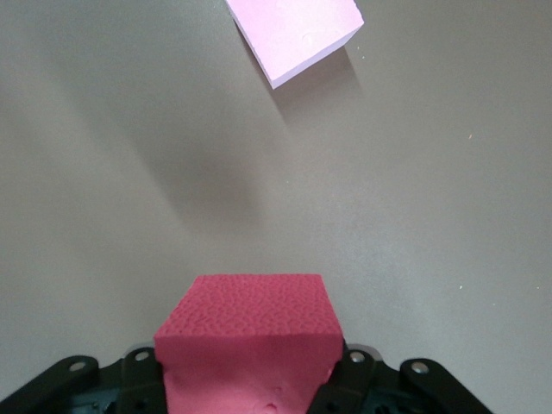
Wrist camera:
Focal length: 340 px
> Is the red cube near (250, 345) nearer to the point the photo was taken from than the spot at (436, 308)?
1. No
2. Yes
2
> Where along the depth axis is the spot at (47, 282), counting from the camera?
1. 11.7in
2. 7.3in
1
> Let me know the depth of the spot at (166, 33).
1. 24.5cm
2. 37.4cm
1
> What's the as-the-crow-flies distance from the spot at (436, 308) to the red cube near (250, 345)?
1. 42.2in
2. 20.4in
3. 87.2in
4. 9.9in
4
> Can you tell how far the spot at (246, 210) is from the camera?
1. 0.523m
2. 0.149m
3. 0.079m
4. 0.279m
4
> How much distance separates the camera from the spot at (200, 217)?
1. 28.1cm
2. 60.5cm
1
